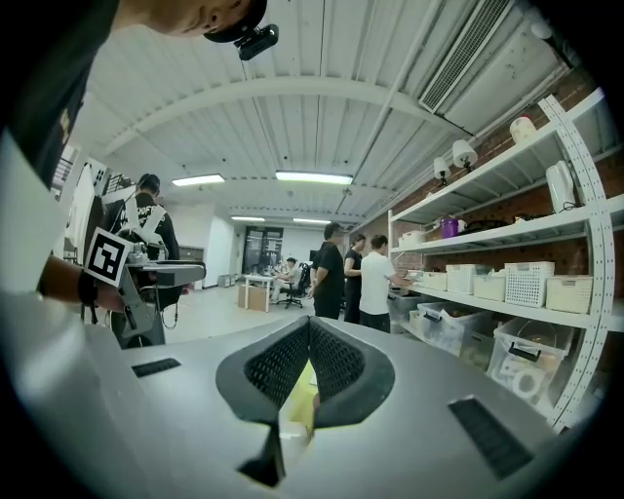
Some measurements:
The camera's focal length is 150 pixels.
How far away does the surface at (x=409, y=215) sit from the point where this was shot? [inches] 64.0 in
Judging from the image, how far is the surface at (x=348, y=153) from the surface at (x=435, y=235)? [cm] 177.4 cm
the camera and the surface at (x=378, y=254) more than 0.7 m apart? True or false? true
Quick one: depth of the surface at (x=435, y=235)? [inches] 45.5 in
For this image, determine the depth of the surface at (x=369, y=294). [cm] 145.3 cm
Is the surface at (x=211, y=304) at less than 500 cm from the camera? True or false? true
